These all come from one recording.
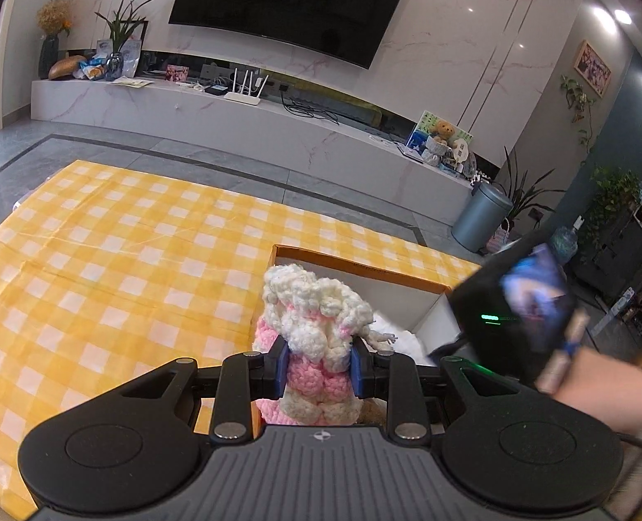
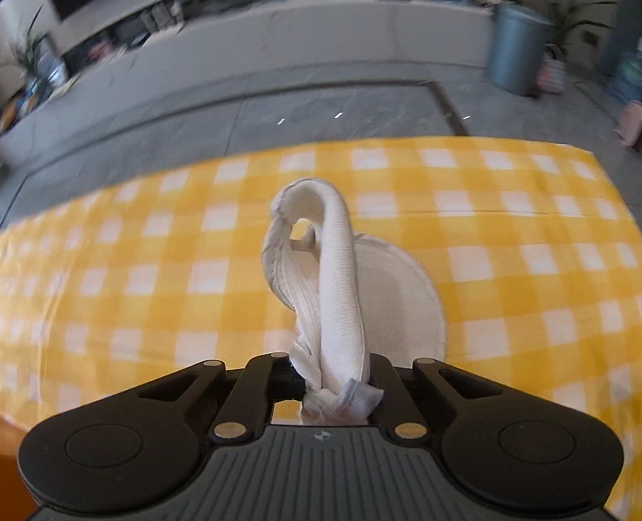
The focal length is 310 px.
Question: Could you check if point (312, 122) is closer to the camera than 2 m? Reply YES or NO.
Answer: YES.

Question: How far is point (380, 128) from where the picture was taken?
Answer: 0.90 m.

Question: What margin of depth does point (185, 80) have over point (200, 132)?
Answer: 0.19 m.

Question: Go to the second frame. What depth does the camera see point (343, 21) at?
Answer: 1.01 m.

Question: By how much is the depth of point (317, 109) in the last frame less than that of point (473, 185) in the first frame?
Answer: 0.76 m.

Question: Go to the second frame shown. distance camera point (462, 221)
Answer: 0.33 m.

